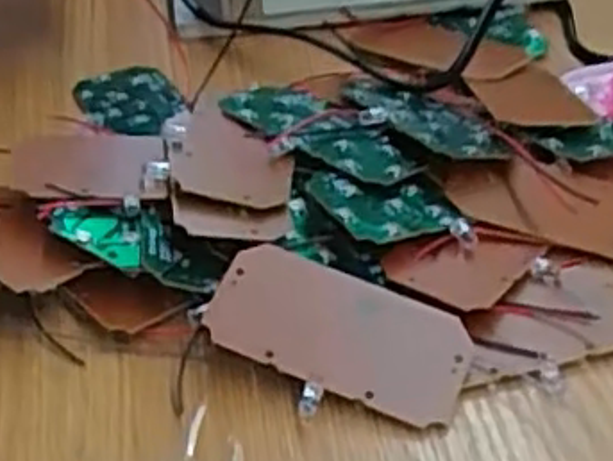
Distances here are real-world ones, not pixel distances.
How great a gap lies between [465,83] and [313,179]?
101 millimetres

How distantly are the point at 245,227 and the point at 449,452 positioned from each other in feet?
0.30

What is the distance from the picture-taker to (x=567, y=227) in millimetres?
353

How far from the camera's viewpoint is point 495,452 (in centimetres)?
29.1

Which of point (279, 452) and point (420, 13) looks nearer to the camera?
point (279, 452)

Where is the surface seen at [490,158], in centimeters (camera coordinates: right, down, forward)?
(6.2, -2.4, 36.7)

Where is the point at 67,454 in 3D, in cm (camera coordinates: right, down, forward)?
(-6.6, 6.2, 29.1)

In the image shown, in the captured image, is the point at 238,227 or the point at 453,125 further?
the point at 453,125

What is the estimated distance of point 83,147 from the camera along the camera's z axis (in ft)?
1.21

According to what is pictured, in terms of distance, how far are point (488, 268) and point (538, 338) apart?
29 millimetres

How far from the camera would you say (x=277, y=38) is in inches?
18.26

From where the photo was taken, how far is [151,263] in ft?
1.07

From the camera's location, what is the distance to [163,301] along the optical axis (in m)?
0.33

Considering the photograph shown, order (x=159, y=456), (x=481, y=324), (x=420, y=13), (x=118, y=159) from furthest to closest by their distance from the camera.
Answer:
(x=420, y=13) > (x=118, y=159) > (x=481, y=324) > (x=159, y=456)

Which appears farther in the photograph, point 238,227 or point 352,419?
point 238,227

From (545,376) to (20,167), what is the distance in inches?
7.45

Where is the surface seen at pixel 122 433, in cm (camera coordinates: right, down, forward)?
(-5.1, 5.6, 29.5)

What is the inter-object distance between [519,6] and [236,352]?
255mm

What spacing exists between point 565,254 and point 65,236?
0.16 meters

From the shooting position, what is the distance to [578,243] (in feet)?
1.16

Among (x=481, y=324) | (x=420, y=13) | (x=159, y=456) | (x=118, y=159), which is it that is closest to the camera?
(x=159, y=456)

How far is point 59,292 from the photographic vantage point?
33.2 cm

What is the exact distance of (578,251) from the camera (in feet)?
1.16
